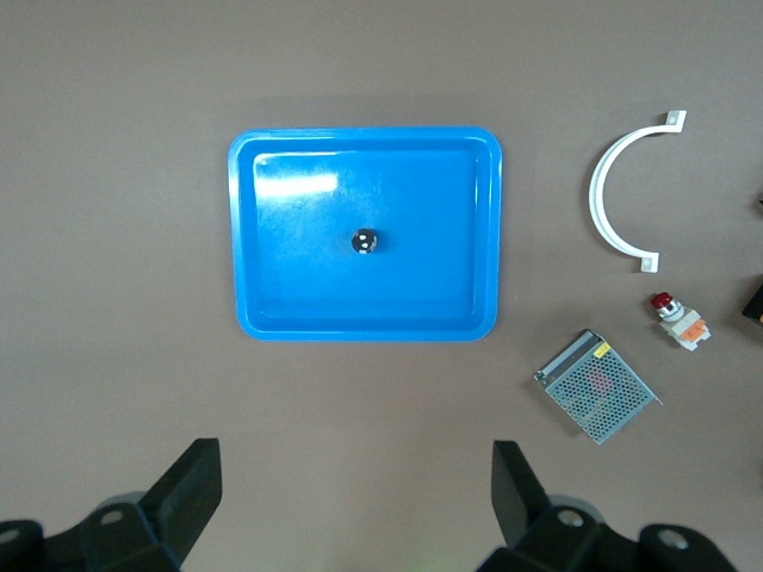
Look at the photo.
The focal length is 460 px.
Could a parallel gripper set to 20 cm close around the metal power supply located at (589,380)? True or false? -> True.
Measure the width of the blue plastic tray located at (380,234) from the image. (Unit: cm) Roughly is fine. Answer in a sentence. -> Edge to edge, the blue plastic tray located at (380,234) spans 33 cm.
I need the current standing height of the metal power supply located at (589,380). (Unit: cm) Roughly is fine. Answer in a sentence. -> The metal power supply located at (589,380) stands 4 cm high.
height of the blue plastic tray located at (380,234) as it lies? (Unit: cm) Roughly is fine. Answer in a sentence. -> In this pose, the height of the blue plastic tray located at (380,234) is 3 cm.
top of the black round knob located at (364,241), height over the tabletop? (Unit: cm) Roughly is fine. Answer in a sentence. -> The top of the black round knob located at (364,241) is 5 cm above the tabletop.
